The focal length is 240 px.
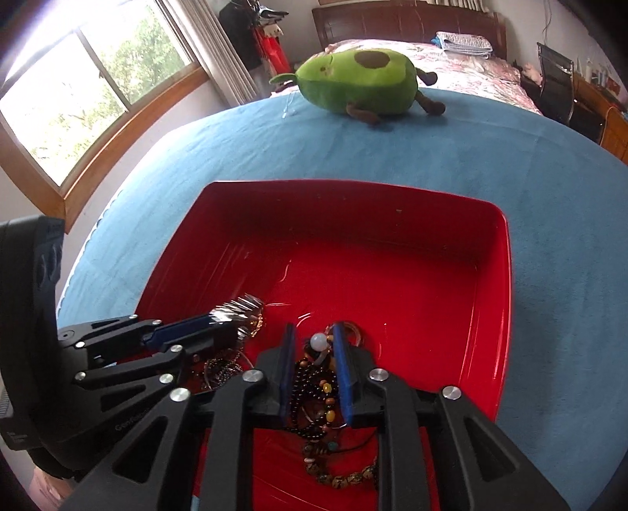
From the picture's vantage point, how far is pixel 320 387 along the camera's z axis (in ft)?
0.475

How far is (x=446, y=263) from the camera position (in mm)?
175

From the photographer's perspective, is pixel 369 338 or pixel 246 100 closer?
pixel 369 338

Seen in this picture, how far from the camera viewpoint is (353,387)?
2.91 inches

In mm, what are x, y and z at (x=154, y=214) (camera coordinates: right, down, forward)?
(-287, -97, 360)

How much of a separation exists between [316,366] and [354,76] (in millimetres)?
339

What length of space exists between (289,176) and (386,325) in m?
0.209

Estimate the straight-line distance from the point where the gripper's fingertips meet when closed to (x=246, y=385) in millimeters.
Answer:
62

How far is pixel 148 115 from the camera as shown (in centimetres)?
103.3

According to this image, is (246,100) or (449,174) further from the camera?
(246,100)

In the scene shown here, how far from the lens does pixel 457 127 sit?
0.805 feet

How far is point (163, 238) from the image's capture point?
311 millimetres

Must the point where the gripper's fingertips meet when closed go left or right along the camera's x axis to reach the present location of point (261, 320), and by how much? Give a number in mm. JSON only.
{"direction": "left", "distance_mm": 45}

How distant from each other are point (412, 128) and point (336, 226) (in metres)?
0.200

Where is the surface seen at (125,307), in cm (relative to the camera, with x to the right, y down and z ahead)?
(-27.6, 5.7, 27.1)

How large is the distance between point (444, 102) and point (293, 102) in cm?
29.2

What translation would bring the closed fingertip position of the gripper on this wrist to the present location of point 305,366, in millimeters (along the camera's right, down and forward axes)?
(-6, 31, 29)

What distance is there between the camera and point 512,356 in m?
0.124

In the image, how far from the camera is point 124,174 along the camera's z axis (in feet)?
3.378

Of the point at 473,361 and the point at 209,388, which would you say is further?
the point at 209,388

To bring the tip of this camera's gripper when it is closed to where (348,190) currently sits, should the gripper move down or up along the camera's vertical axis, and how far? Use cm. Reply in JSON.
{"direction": "up", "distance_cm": 9.1}

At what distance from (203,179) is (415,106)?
36.3cm

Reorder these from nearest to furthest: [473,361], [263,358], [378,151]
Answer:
[263,358]
[473,361]
[378,151]

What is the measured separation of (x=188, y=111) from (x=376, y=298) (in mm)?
1832

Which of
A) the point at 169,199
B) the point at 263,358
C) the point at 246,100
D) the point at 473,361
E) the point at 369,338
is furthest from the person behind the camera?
the point at 246,100

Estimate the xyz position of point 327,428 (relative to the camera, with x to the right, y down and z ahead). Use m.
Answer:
(0.009, 0.106, 0.134)

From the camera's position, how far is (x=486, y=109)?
25.2 cm
